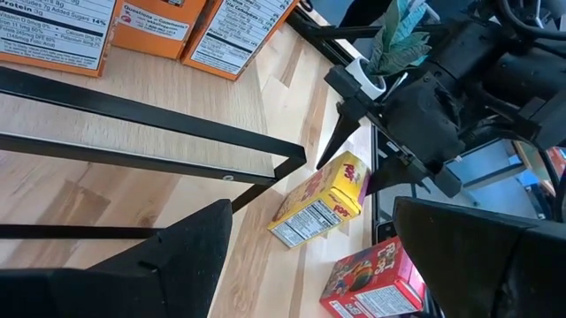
Would the gripper have to move left or right to meet the yellow box near x=323, y=203? right
lateral offset of the red box near x=376, y=286 from the gripper fingers? 8.9 centimeters right
State whether the orange box near x=56, y=32 appears left or right of the gripper. left
How far in front of the tool tip does the red box near x=376, y=286 sit along the gripper's axis, ignoring sideways offset? 14.9 centimeters
fingertips to the orange box near x=56, y=32, forward component along the gripper's axis only? 4.2 centimeters
How far forward is the yellow box near x=323, y=203, measured from the fingertips along where the gripper points? 17.8 centimeters
